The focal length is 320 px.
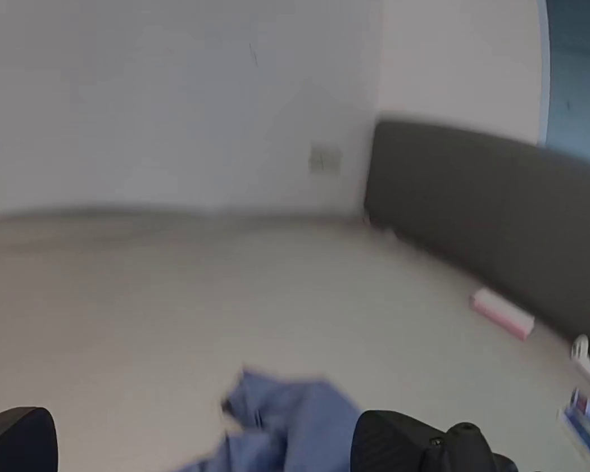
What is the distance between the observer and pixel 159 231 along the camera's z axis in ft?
3.223

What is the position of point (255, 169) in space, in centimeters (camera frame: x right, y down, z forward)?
(-15.9, -28.7, 135.4)

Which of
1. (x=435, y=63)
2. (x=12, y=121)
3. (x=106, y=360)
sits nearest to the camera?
(x=106, y=360)

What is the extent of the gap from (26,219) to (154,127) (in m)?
0.611

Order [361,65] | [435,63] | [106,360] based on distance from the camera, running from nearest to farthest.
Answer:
[106,360]
[435,63]
[361,65]

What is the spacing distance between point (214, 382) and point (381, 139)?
1396 millimetres

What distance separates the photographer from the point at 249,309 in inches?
25.43

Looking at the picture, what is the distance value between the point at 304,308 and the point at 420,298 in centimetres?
36.8

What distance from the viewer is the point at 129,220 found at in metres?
1.028

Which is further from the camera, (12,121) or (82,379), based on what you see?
(12,121)

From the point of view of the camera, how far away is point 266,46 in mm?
1197

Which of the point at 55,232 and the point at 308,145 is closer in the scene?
the point at 55,232

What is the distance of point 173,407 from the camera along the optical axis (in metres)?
0.366

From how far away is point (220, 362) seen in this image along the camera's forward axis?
476 millimetres

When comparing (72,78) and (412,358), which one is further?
(72,78)

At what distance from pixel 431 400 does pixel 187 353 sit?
42.5 cm

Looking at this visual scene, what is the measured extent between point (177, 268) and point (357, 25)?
141.7 centimetres

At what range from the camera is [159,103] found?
3.509 feet

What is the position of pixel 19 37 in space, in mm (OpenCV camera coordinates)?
(-906, -774, 706)

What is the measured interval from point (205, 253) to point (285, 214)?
1.948 feet

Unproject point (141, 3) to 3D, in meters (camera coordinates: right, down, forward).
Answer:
(-0.492, -0.898, 0.901)

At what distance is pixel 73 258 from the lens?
27.37 inches

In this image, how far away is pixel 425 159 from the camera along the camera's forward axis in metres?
1.295
